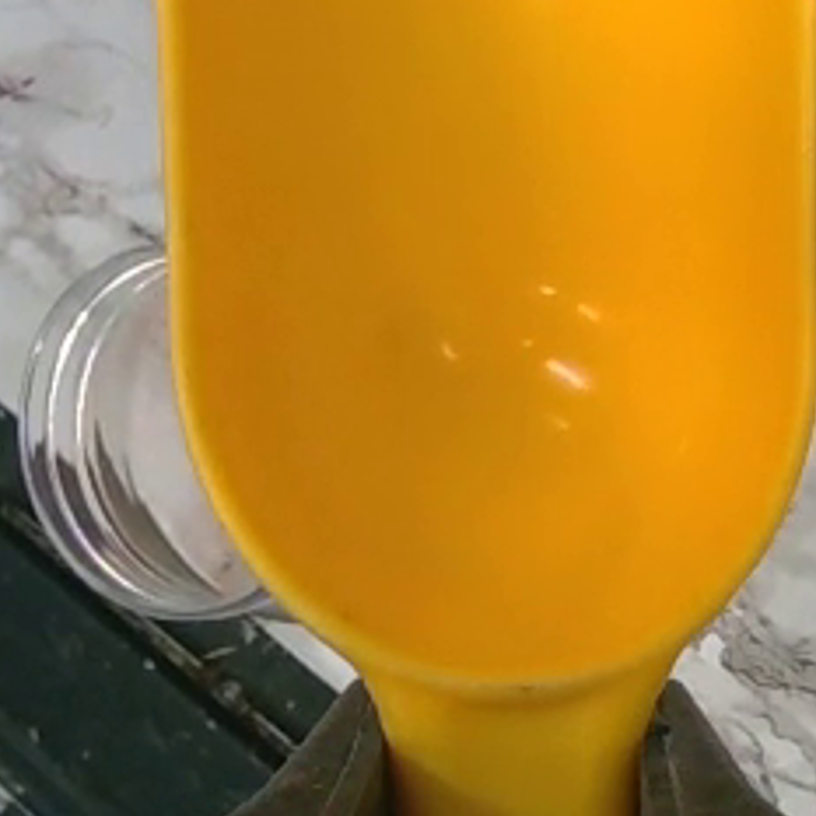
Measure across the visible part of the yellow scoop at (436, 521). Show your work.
Physical size ≈ 5.1 cm
Endpoints: (225, 521), (775, 521)
Size in pixels = 775 - 225 = 550 px
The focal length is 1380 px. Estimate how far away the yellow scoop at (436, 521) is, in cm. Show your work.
Depth = focal length × physical size / size in pixels = 1380 × 5.1 / 550 = 12.8 cm
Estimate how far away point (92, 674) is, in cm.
39.0
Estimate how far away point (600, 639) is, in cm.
12.3
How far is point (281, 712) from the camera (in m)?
0.380
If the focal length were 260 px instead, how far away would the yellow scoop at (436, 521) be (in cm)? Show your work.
Depth = focal length × physical size / size in pixels = 260 × 5.1 / 550 = 2.4 cm
